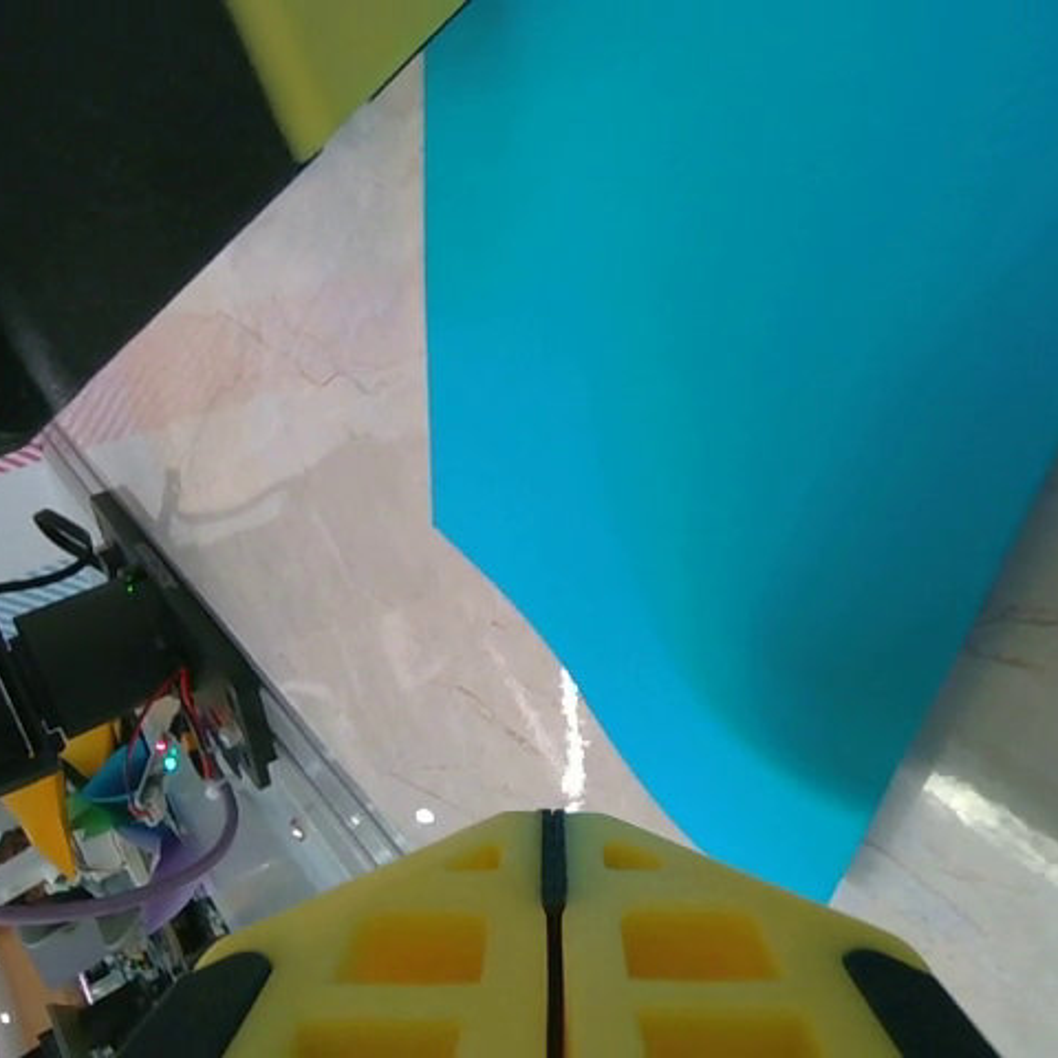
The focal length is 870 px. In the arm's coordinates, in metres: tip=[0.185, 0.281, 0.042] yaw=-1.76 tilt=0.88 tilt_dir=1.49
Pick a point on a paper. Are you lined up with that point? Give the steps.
Paper: pixel (772, 375)
Where the gripper would land if lowered vertically: (759, 713)
Gap right in the image: about -0.005 m
Gap up in the image: about 0.045 m
Image right, in the arm's axes = (cos(yaw), sin(yaw)) = (cos(-1.76), sin(-1.76)) = (-0.188, -0.982)
Image up, in the arm's axes = (-sin(yaw), cos(yaw)) = (0.982, -0.188)
Move = gap right * image right + gap up * image up = -0.005 * (-0.188, -0.982) + 0.045 * (0.982, -0.188) = (0.045, -0.004) m
New position = tip + move = (0.185, 0.281) + (0.045, -0.004) = (0.230, 0.277) m
Distance to move = sqrt(0.045^2 + (-0.004)^2) = 0.045 m
Lined up (within 0.02 m)? 0.045 >= 0.02, so no
